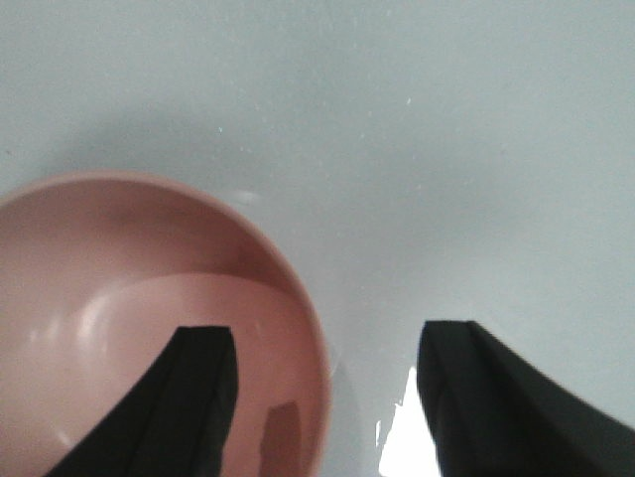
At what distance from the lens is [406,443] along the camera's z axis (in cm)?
19.3

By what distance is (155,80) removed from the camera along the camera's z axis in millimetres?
195

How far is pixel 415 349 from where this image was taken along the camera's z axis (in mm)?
194

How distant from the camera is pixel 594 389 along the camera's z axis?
190 mm

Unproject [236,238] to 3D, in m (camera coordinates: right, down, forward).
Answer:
(-0.026, 0.004, 0.160)

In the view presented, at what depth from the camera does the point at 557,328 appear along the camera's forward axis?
7.46 inches

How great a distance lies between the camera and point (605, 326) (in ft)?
0.616

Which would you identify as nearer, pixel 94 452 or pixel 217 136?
pixel 94 452

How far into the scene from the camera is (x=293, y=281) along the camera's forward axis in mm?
159

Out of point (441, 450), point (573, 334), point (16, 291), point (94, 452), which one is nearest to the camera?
point (94, 452)

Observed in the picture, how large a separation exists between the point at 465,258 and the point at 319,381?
0.274 feet

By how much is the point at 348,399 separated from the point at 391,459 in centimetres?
2.8

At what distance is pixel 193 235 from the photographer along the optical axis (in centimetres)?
16.6

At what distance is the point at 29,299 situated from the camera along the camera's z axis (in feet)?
0.557

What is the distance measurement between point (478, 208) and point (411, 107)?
0.153ft

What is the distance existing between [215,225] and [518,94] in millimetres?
123

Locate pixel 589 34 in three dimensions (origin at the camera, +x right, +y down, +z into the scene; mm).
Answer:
(102, -71, 183)

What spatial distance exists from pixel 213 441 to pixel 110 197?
0.291ft

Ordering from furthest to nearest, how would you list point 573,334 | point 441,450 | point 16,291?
point 573,334, point 16,291, point 441,450

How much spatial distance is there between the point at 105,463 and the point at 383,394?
0.466ft

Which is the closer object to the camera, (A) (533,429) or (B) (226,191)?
(A) (533,429)

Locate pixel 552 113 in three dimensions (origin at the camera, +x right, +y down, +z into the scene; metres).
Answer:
(0.090, -0.043, 0.186)

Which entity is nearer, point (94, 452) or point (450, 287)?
point (94, 452)
